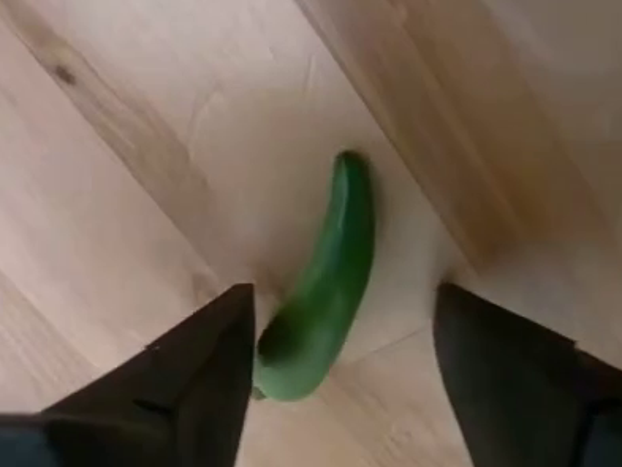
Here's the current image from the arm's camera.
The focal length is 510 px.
Depth reading at the point at column 405, row 254? I need it in meters. No need to be exact. -> Roughly 0.11 meters.
From the camera, how far is the point at column 181, row 179? I need it in meters. No need to be exact. -> Roughly 0.11 meters.
Taking depth into account, what's the distance between the point at column 545, row 54 and the point at column 181, row 179? I need it in meters. No need to be exact. -> Roughly 0.07 meters.
Please tell me the depth of the point at column 426, row 148 as seen from the camera. I need it in meters. No need to be exact. -> Roughly 0.10 meters.
Tell me the distance from the viewpoint to the point at column 350, row 266. I need it in meters. No need to be exact. -> Roughly 0.10 meters.
Looking at this photo, what's the depth of the point at column 478, row 86? I need it in meters. No need to be exact. -> Roughly 0.09 meters.
What's the distance to the point at column 443, row 84 from the camera position? I need it in meters. No need to be exact. -> Roughly 0.09 meters.
Is the gap between the camera and the point at column 545, row 54 smaller than 0.2 meters? -> Yes.
